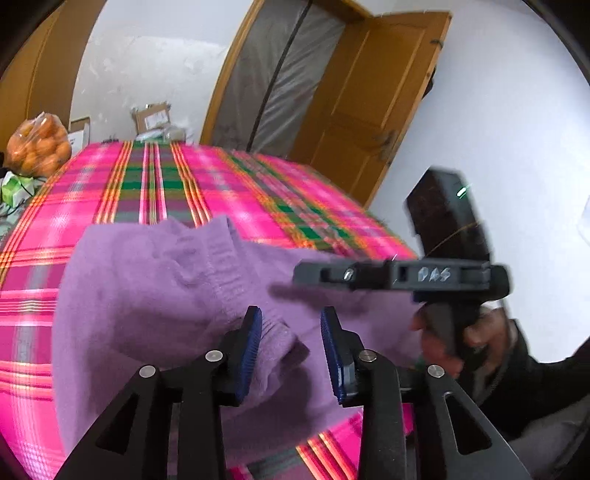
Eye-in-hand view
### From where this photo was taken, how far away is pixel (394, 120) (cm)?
94.9

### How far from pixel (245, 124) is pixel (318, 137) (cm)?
58.0

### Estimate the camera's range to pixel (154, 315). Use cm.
13.6

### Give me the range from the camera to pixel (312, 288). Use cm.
23.2

